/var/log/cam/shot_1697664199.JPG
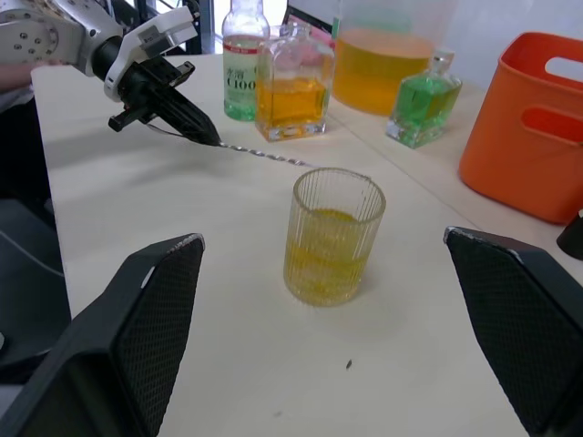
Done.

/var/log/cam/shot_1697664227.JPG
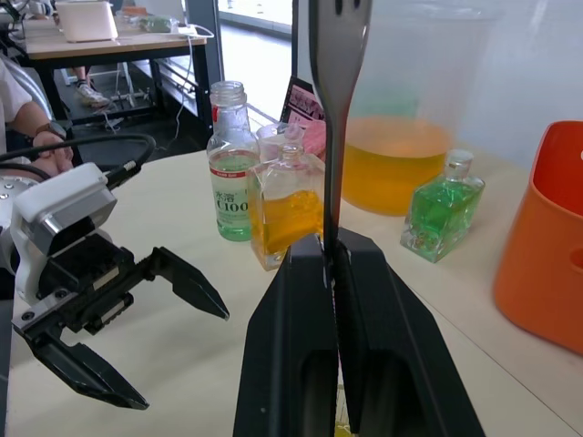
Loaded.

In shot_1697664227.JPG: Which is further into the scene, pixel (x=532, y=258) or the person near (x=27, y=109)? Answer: The person near (x=27, y=109)
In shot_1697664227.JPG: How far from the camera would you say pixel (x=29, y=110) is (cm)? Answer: 100.8 cm
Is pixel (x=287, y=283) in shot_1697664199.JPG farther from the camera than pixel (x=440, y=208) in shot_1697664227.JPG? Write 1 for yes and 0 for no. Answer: 0
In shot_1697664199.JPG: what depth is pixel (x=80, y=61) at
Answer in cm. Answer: 36.9 cm
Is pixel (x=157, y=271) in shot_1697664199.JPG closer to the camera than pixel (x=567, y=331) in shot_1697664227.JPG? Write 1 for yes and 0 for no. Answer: 1
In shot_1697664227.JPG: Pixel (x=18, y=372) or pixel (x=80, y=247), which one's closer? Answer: Pixel (x=80, y=247)
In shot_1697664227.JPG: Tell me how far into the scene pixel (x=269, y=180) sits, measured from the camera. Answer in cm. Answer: 38.7 cm
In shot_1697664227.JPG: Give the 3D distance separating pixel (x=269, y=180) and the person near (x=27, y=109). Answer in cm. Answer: 99.2 cm
